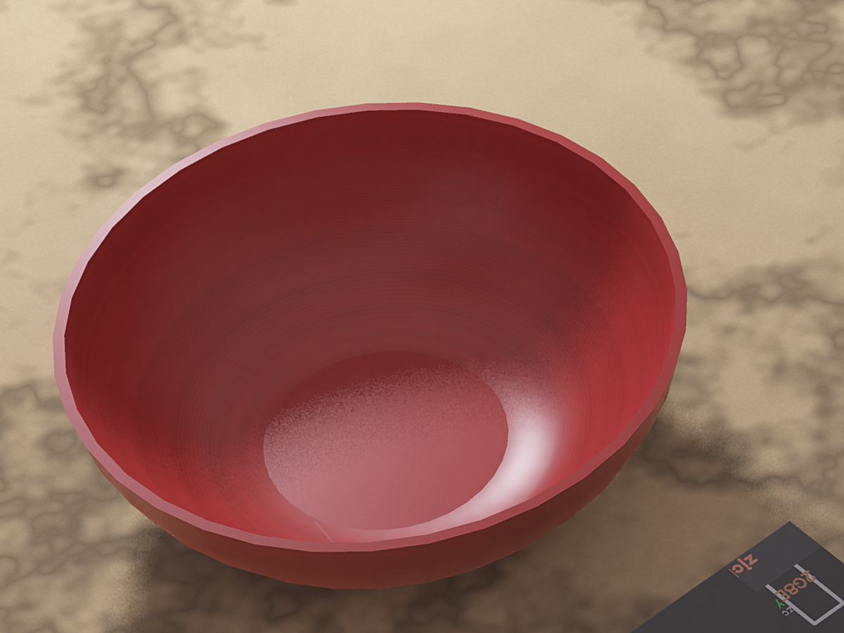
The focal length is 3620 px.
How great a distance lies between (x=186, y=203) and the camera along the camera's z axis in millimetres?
986

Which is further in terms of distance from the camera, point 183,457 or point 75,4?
point 75,4

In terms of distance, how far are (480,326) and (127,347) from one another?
0.321 ft

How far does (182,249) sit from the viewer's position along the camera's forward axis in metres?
0.986

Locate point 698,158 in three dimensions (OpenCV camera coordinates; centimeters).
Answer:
(7.9, -4.5, 104.2)

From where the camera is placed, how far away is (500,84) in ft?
3.517

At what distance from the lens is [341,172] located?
0.999 meters

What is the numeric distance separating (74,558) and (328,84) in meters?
0.194

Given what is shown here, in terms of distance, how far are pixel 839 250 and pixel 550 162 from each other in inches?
3.54

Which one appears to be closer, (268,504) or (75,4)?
(268,504)

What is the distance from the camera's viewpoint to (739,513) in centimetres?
94.3

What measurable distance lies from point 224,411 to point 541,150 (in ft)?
0.365

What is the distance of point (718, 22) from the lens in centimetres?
108.4

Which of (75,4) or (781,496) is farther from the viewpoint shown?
(75,4)

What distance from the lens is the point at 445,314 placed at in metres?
0.996

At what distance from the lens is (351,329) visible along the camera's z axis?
3.270 feet

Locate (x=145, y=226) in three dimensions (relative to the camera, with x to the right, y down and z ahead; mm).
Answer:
(-75, -24, 977)

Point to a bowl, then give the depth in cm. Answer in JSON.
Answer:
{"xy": [372, 342], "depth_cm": 99.3}
